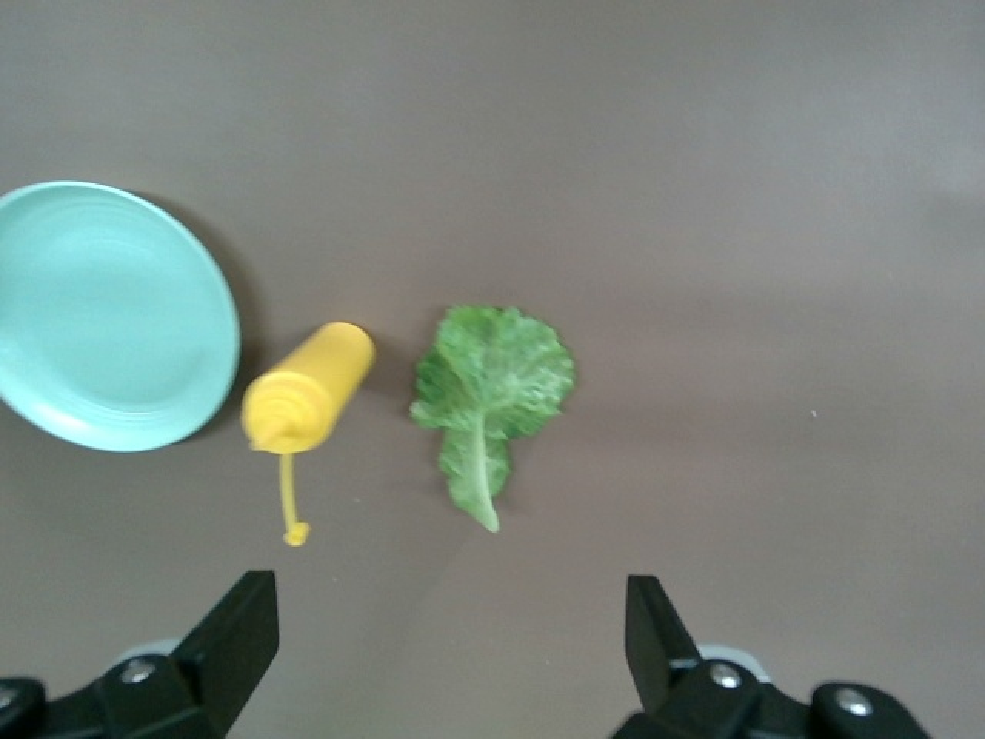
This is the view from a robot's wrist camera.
Operator: From the camera's angle, does the green lettuce leaf near x=497, y=370 head right if it's pushed away from the yellow squeeze bottle near x=296, y=401?
Robot: yes
Operator: In the image, which direction should the yellow squeeze bottle near x=296, y=401 be nudged to increase its distance from the green lettuce leaf near x=497, y=370, right or left?
Robot: left
